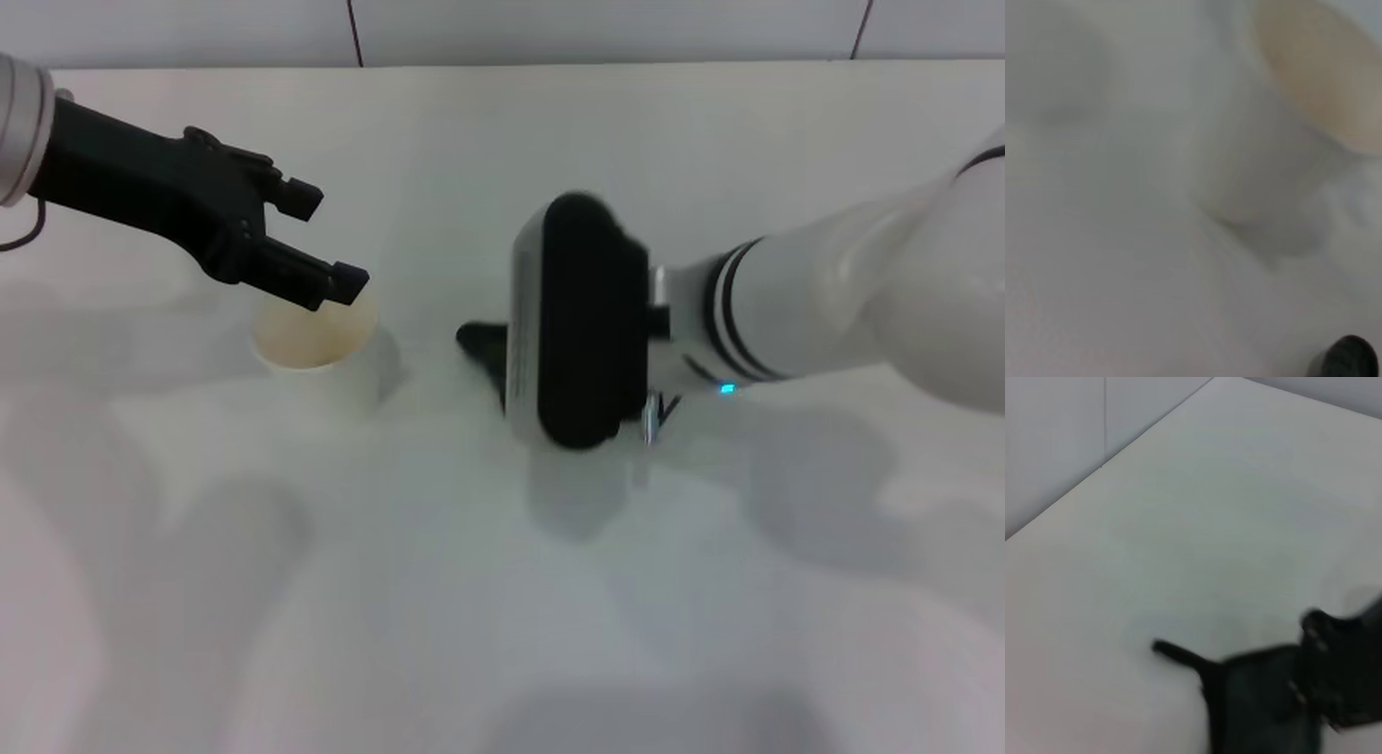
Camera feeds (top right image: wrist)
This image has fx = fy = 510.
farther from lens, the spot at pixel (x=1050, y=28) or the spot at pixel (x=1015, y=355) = the spot at pixel (x=1050, y=28)
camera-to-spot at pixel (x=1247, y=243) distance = 23.2cm
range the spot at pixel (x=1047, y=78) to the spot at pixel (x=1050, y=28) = 3.0cm
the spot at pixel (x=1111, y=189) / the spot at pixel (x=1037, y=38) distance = 7.9cm
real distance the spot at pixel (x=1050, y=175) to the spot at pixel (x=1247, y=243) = 9.1cm
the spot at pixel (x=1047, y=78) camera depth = 22.6cm
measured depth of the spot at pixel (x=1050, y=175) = 20.6cm
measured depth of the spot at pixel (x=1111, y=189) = 21.6cm
